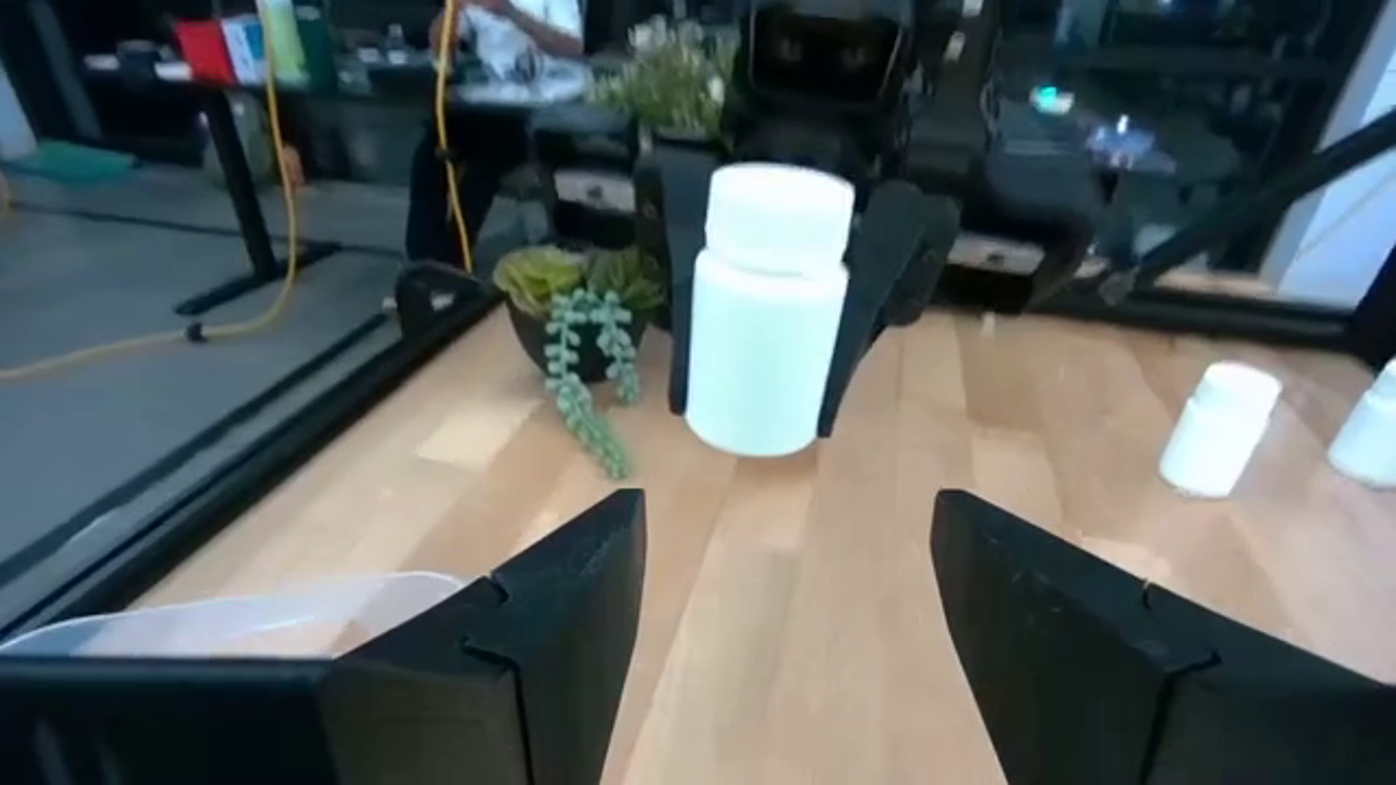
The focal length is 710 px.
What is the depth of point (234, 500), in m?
0.366
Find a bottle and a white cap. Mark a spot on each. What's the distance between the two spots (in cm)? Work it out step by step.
Bottle: pixel (1224, 424), depth ≈ 39.5 cm
White cap: pixel (777, 206), depth ≈ 16.7 cm
Offset across the image ≈ 28.3 cm
Depth offset = 39.5 − 16.7 = 22.8 cm
Straight-line distance = √(offset across the image² + depth offset²) = √(28.3² + 22.8²) = 36.3 cm
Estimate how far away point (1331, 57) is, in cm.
208.4
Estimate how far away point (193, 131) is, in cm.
370.1
